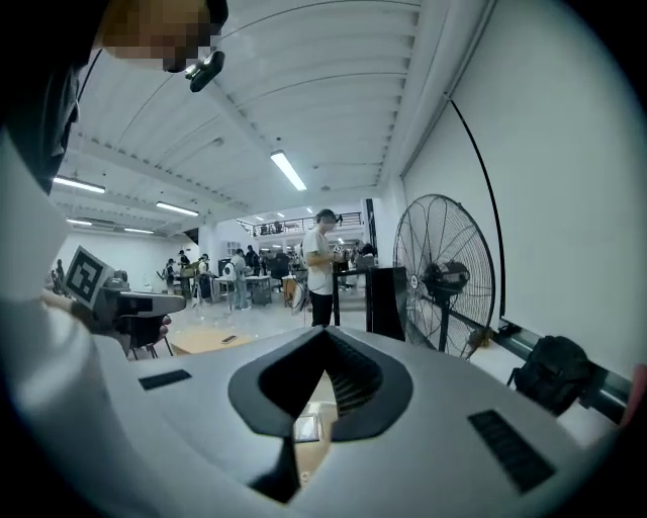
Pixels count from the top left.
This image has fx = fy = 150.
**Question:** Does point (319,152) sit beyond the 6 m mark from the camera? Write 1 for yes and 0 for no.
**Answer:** 0

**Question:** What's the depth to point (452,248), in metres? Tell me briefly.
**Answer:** Looking through the camera, point (452,248) is about 0.58 m away.

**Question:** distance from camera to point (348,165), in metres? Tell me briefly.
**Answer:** The z-distance from the camera to point (348,165) is 2.99 m.

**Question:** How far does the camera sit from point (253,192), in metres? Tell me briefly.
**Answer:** Along the camera's viewing axis, point (253,192) is 3.78 m out.

